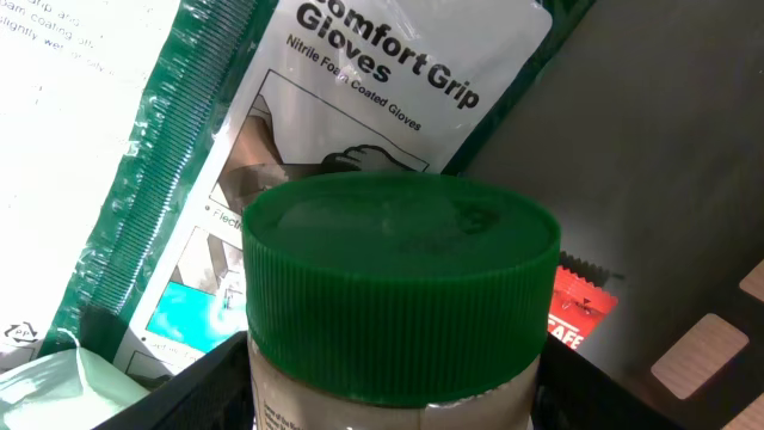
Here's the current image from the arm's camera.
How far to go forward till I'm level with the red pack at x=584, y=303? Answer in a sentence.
To be level with the red pack at x=584, y=303, the gripper must still advance 0.027 metres.
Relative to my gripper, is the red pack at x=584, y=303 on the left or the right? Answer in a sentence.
The side of the gripper that the red pack at x=584, y=303 is on is the right.
